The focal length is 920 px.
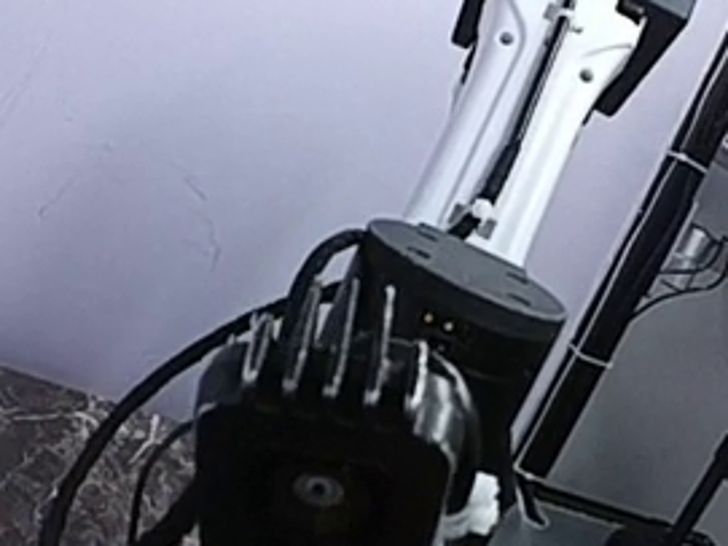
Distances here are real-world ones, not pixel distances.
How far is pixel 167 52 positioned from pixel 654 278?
46.8 cm

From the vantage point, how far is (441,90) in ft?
2.48

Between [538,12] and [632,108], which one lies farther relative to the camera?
[632,108]

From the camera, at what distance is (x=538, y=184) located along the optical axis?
13.41 inches

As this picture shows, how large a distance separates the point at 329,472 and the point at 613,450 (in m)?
1.01

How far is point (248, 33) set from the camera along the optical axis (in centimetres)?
71.8

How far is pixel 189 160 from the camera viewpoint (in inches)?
29.06

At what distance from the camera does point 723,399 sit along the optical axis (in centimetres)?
110.7

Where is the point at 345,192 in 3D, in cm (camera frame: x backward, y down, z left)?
(-76.7, -6.7, 1.6)

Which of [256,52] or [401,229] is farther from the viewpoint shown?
[256,52]

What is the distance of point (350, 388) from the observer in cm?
11.9

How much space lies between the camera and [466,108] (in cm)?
34.6

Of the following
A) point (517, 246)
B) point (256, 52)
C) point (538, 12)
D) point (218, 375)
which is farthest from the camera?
point (256, 52)

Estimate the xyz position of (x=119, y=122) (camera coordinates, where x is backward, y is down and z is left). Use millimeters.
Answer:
(-720, -123, 195)

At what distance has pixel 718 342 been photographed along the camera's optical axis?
1.08 metres

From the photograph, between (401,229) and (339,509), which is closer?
(339,509)

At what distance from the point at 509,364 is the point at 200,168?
21.97 inches

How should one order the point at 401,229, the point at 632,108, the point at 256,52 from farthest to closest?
the point at 632,108
the point at 256,52
the point at 401,229

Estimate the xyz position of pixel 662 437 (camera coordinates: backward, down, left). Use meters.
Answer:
(-1.091, 0.199, -0.371)

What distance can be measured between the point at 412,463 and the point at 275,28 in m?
0.64

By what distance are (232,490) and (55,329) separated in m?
0.67

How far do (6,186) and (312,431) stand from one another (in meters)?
0.67

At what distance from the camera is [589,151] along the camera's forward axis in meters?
0.80
